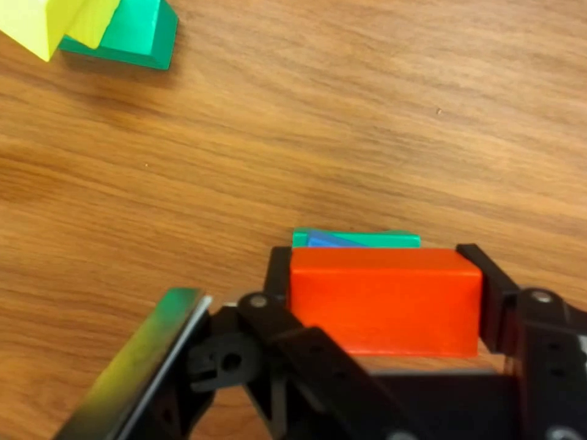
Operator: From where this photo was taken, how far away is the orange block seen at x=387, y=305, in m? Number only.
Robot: 0.139
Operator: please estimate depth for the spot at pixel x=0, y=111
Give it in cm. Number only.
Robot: 24.7
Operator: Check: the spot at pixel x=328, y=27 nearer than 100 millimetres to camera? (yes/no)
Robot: No
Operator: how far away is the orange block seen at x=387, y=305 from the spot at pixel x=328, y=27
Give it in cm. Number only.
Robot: 16.0
